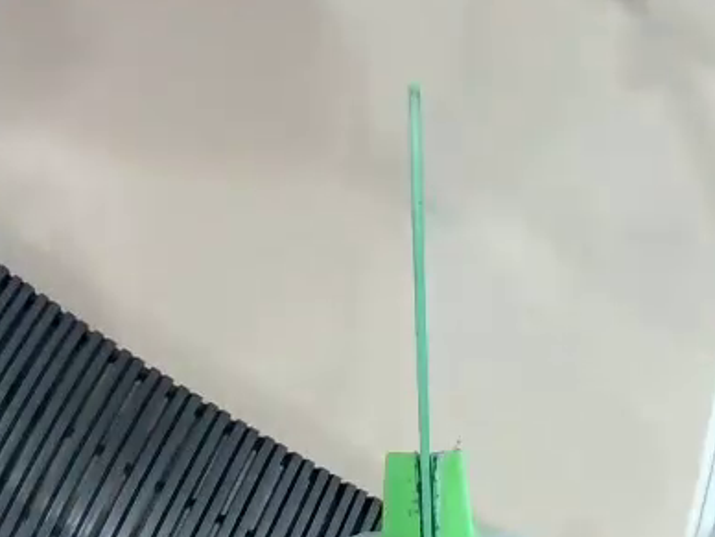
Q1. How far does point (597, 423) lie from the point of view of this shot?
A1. 425 millimeters

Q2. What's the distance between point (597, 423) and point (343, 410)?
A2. 187 millimeters

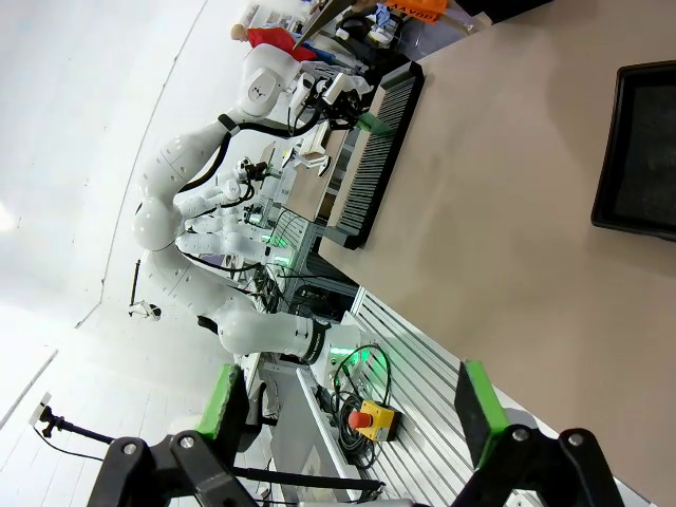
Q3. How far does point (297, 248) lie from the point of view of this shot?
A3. 2098 millimeters

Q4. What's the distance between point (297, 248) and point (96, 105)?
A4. 4257 millimeters

